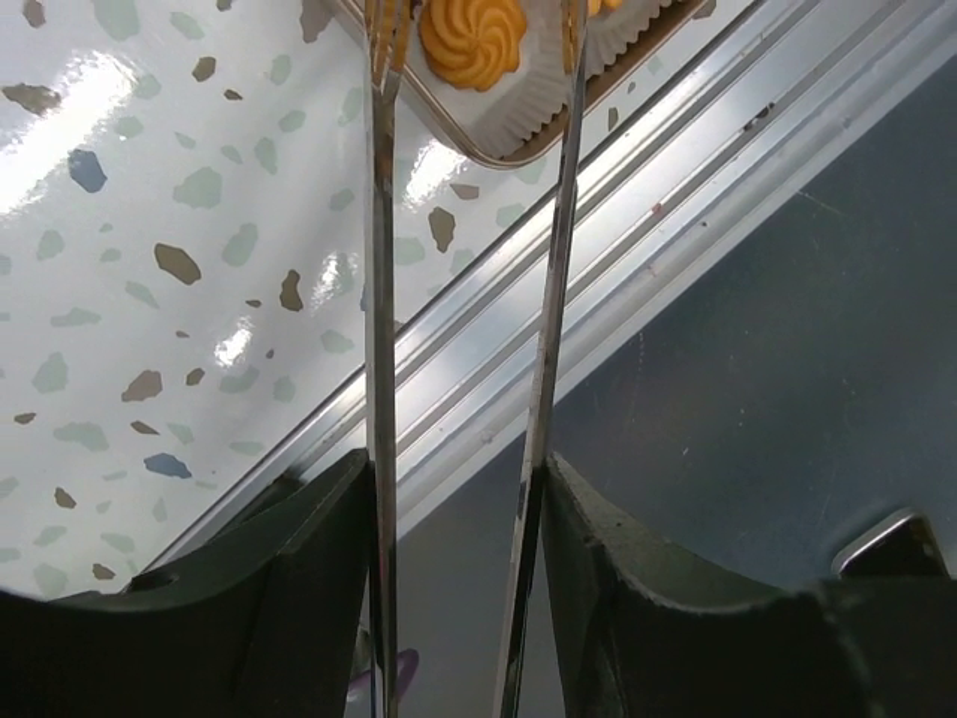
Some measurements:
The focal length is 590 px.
To reach the tray located at column 429, row 105, the hand has to go left.
Measured along the approach axis, the fingertips are short of the tray located at column 429, row 105 by 5.5 in.
